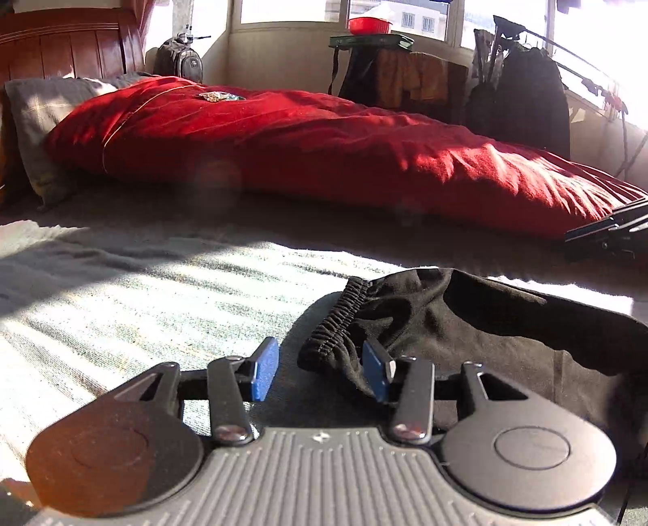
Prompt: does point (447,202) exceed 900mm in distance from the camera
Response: no

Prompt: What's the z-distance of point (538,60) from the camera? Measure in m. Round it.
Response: roughly 0.86m

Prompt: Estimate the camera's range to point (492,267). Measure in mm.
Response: roughly 337mm

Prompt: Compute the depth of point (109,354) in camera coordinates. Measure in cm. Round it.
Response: roughly 19cm

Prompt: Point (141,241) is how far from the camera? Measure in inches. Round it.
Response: roughly 13in

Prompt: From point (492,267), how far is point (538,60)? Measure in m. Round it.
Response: roughly 1.37m

